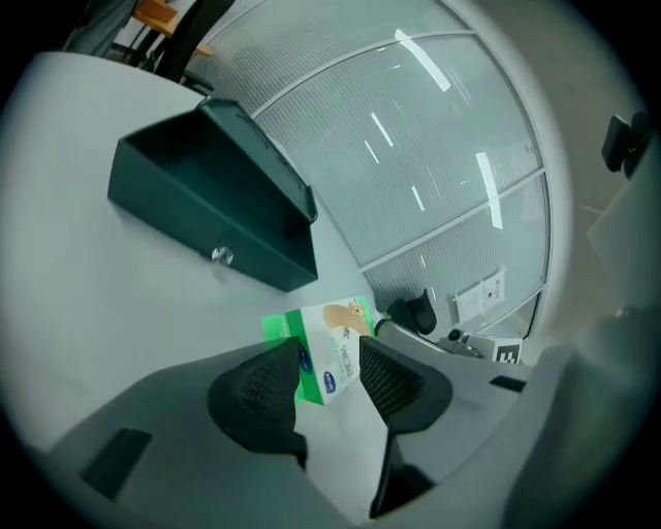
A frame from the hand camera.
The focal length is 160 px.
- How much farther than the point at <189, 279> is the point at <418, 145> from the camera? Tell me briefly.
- Just about 21.6 in.
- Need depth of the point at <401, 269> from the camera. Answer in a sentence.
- That's 38.0 in.
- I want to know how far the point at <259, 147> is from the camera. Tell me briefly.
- 8.4 in or so.
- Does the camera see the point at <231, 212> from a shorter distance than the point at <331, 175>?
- yep
